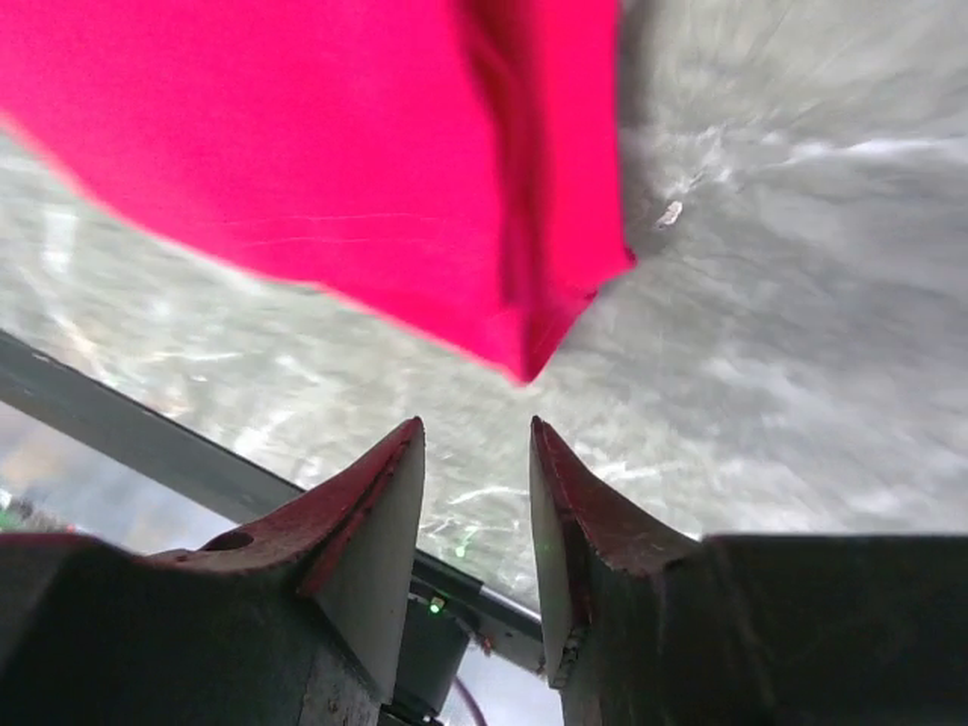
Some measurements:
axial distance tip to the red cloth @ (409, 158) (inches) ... 1.7
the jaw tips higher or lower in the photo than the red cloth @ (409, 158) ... lower
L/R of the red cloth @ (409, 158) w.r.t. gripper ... left
